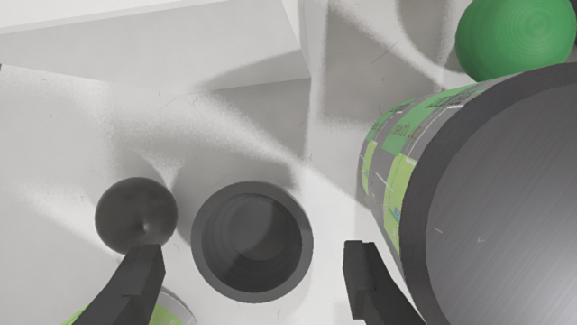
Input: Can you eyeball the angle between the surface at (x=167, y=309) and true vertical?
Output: approx. 0 degrees
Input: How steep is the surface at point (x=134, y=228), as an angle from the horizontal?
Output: approx. 22 degrees
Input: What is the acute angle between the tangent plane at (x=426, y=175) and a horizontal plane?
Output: approx. 45 degrees
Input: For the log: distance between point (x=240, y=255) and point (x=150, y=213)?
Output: approx. 2.0 inches
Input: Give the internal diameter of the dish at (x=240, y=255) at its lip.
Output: approx. 1.8 inches
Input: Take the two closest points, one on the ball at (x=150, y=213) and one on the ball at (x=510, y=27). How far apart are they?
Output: approx. 5.5 inches
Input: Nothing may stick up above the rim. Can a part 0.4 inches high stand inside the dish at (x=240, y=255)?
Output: yes
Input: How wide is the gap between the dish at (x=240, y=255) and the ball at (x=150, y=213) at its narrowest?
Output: approx. 0.4 inches
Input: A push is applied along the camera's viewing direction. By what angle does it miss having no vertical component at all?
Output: approx. 82 degrees
